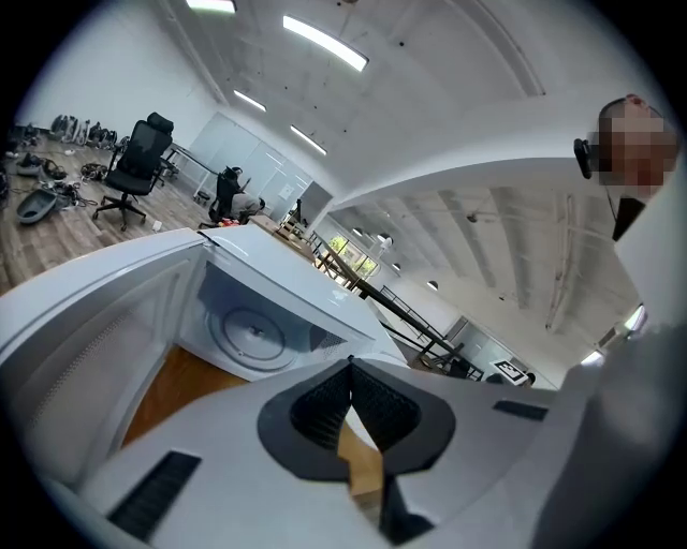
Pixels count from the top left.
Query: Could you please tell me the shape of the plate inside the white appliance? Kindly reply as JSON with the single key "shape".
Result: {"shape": "round"}
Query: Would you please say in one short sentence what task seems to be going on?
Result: The gripper seems to be working at an open microwave.
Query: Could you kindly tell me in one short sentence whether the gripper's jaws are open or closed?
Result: The gripper's jaws look partly open, with their tips close together and a gap between them.
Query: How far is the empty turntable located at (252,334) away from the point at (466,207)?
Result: approximately 4.36 m
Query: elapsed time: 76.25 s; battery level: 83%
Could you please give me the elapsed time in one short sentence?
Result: The elapsed time is 76.25 s.
